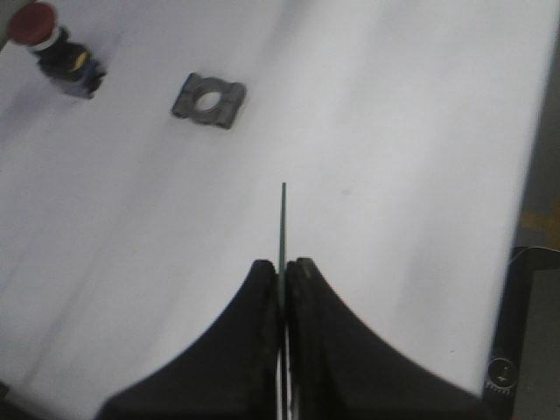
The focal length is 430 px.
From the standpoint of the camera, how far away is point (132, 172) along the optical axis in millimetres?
345

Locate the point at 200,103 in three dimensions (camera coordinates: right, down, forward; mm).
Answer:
(-67, -73, 359)

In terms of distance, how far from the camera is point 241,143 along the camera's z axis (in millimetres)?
338

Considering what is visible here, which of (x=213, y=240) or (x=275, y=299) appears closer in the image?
(x=275, y=299)

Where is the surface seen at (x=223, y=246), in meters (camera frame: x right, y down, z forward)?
(-0.041, 0.040, 0.307)

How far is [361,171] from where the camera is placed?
311 mm

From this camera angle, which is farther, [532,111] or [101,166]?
[101,166]

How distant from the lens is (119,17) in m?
0.419

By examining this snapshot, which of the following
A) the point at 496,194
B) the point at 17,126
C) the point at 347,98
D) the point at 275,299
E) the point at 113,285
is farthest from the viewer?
the point at 17,126

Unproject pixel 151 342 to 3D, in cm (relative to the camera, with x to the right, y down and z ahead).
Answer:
(-8.6, 10.2, 28.9)

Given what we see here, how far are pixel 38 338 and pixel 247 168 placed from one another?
190 millimetres

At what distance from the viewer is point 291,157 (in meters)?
0.325

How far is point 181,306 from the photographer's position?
0.295 m

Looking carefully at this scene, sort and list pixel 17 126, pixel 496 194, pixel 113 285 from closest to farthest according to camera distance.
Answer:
pixel 496 194, pixel 113 285, pixel 17 126

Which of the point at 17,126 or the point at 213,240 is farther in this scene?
the point at 17,126

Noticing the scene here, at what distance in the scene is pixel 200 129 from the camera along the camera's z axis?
35.0 cm

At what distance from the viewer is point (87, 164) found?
0.356 meters

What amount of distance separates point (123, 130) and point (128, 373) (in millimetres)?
191

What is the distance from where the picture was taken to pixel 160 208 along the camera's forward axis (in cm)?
32.8

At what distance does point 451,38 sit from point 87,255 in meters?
0.327

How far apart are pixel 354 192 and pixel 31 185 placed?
0.264 m

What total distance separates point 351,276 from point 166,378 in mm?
232

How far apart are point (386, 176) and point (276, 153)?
0.274 ft
